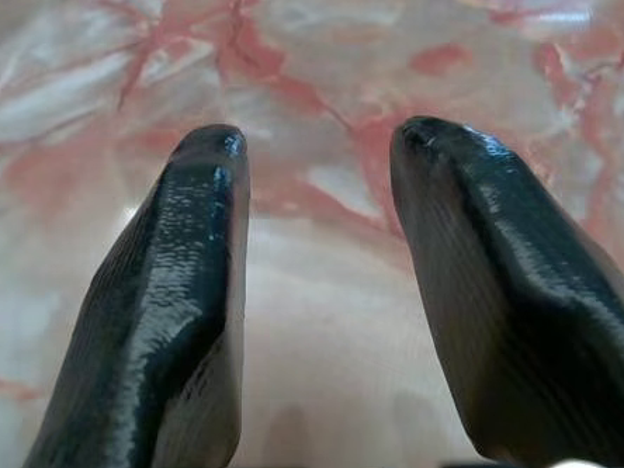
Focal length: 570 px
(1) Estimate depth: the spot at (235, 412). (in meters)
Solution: 0.078
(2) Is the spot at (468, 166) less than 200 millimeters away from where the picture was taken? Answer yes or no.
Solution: yes
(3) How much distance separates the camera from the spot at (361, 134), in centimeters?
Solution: 19.5
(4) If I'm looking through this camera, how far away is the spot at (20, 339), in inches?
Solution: 5.7
